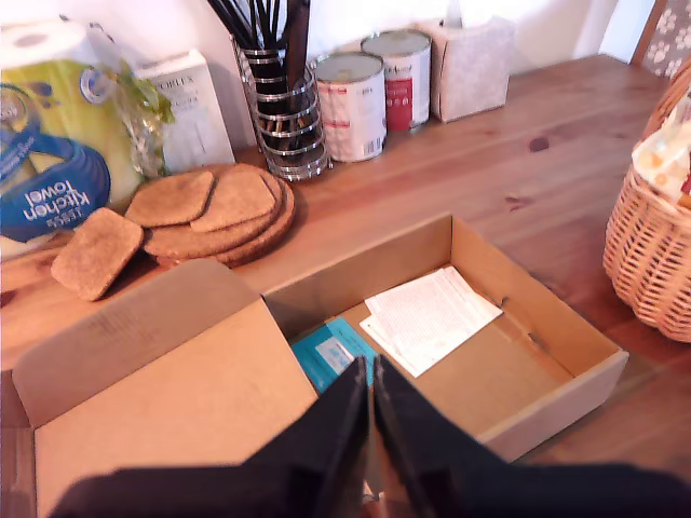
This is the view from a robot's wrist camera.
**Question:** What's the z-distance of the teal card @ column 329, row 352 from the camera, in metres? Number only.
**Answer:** 0.440

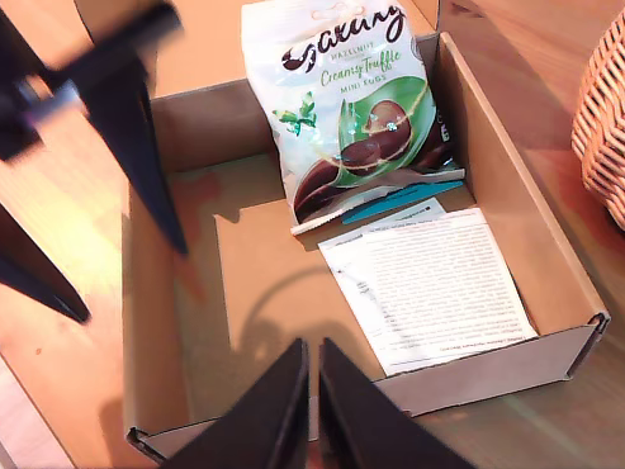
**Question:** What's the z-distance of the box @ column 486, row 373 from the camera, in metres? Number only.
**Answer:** 0.253

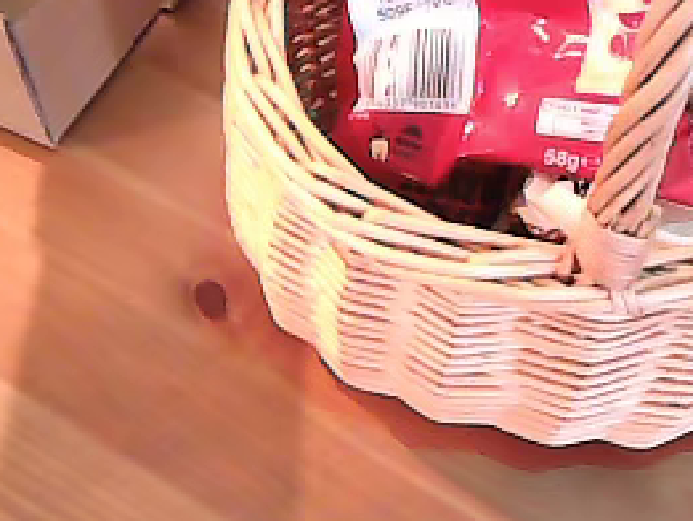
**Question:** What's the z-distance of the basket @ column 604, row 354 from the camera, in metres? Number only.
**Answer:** 0.317

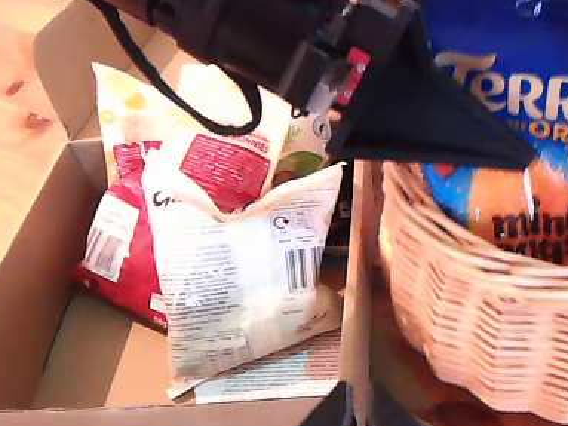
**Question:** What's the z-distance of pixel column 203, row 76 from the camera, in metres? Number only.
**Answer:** 0.439

